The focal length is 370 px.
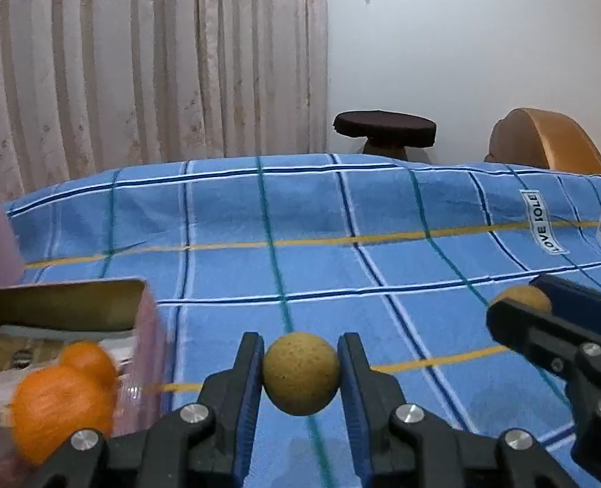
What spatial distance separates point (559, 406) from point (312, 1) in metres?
2.43

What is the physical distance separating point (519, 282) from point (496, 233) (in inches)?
3.31

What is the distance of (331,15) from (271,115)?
38.92 inches

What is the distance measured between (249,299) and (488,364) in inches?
6.90

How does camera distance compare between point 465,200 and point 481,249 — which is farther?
point 465,200

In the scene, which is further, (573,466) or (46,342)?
(46,342)

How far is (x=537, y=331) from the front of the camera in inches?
4.21

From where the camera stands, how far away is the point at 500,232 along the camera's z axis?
13.98 inches

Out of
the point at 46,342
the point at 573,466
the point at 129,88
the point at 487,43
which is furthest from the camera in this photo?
the point at 487,43

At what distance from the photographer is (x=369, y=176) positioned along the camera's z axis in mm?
362

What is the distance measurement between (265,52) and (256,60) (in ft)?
0.40

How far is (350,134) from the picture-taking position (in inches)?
78.81

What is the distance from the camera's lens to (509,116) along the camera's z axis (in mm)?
1508

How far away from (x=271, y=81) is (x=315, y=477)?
2014mm

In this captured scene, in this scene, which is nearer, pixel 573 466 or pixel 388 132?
pixel 573 466

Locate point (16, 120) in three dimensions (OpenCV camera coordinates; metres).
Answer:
(-0.741, -0.329, 0.705)

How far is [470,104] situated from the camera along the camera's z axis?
2215mm

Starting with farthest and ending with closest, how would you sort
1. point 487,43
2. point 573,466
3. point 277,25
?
1. point 487,43
2. point 277,25
3. point 573,466

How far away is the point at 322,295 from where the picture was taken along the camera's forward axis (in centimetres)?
27.4

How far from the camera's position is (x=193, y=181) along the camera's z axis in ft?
1.15

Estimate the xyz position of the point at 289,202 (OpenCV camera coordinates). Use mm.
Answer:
(-11, -39, 351)

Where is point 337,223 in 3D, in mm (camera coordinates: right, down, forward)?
(35, -20, 350)

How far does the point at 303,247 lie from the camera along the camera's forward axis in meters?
0.33
